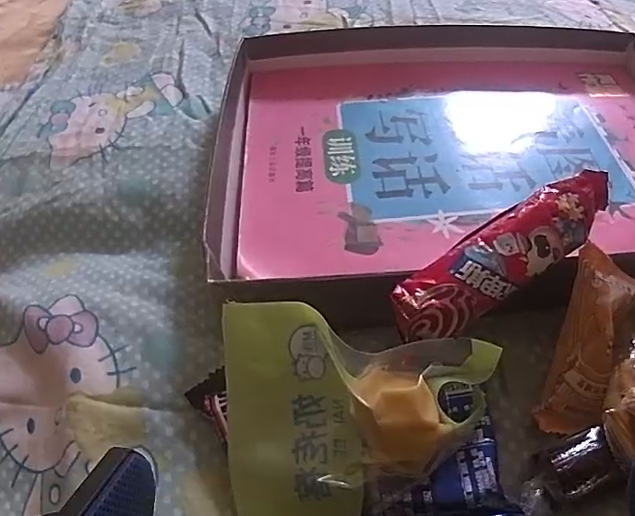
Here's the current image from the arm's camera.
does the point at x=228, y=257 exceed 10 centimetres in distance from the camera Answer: Yes.
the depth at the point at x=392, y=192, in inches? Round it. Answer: 12 inches.
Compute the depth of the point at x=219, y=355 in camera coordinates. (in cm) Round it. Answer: 23 centimetres.
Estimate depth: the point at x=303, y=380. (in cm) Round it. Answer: 19 centimetres.
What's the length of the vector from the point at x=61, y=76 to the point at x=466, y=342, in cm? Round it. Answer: 39 centimetres.
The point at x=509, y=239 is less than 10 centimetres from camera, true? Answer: No.
